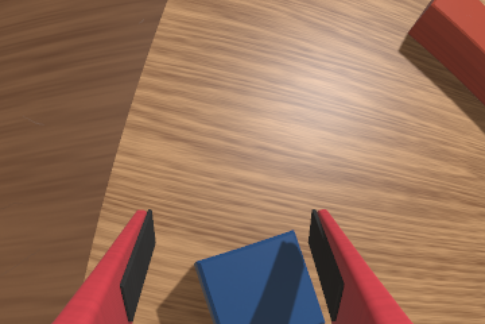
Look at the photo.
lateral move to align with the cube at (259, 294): right: 0.9 centimetres
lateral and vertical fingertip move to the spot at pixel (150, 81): left: 3.8 centimetres and up: 3.0 centimetres
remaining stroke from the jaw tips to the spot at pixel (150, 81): 7.3 centimetres
